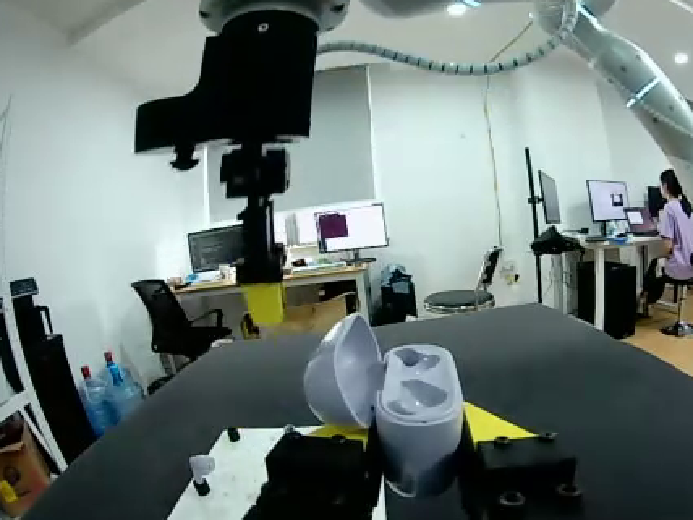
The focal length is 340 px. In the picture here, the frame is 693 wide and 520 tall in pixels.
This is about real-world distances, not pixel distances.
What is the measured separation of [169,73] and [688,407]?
10.862ft

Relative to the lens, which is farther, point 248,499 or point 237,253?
point 237,253

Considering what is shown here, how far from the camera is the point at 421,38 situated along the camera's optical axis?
7.604 ft

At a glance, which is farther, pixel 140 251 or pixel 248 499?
pixel 140 251

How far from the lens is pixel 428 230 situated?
9.292ft

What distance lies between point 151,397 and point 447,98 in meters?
3.103

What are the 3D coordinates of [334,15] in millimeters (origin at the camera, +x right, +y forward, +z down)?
(-16, 171, -149)

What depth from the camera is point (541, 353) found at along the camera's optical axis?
37.0cm

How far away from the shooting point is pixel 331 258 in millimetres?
2784

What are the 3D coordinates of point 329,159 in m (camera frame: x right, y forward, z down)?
(-0.171, 2.927, -0.879)

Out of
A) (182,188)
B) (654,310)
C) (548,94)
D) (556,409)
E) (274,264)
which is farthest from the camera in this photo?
(182,188)

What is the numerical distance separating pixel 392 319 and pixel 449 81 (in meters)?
2.183

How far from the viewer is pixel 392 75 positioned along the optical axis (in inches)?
110.47

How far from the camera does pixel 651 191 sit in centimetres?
222.7

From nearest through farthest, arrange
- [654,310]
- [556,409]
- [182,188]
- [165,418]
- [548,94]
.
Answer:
[556,409]
[165,418]
[654,310]
[548,94]
[182,188]

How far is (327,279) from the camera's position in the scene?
87.69 inches

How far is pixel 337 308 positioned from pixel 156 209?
2161 millimetres

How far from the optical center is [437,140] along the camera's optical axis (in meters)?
2.794

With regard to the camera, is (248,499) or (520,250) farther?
(520,250)

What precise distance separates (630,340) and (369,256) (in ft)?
7.107

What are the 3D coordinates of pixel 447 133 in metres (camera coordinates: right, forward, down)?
(0.851, 2.778, -1.131)

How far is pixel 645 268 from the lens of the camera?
90.61 inches

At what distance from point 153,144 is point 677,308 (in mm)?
3230
